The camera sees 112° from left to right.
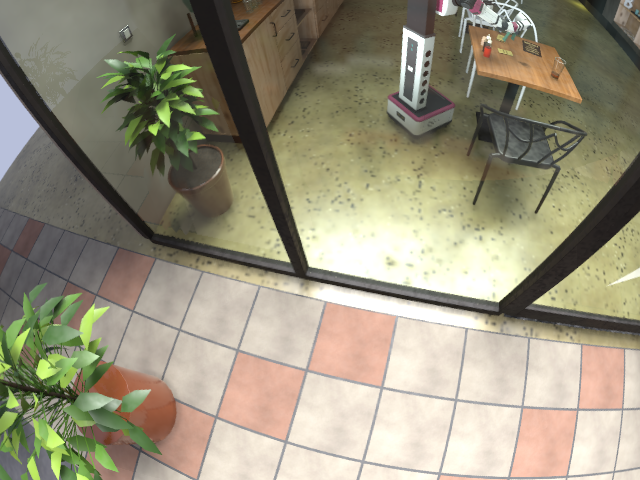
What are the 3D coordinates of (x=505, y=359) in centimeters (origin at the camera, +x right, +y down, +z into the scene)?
(104.9, 67.6, 156.1)

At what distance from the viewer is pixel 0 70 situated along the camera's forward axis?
80.7 cm

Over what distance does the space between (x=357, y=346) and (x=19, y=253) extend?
11.014 ft

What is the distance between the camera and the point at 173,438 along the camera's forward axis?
1519 mm

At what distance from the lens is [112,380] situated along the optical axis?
1278 mm

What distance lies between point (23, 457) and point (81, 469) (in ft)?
6.196

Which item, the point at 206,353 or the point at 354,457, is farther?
the point at 206,353

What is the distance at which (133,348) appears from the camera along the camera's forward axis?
180.8cm

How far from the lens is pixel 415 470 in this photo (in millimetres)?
1343

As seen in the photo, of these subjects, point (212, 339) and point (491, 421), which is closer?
point (491, 421)

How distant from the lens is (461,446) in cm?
136.9

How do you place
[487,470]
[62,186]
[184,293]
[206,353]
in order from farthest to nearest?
[62,186] > [184,293] > [206,353] > [487,470]

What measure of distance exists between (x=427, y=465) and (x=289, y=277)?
4.396ft

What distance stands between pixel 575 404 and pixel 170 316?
2.569 metres

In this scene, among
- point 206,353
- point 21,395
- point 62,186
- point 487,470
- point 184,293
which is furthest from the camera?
point 62,186

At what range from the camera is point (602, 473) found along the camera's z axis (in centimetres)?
107.4

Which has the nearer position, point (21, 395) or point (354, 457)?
point (21, 395)

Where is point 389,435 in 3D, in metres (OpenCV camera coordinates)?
(0.358, 1.008, 1.456)

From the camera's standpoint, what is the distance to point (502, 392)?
4.837ft

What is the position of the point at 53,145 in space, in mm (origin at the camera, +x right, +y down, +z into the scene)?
(-3483, -1235, 3156)

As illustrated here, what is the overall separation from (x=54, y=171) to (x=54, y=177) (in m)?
0.126

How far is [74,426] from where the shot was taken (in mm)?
949

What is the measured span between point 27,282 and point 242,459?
8.270 feet
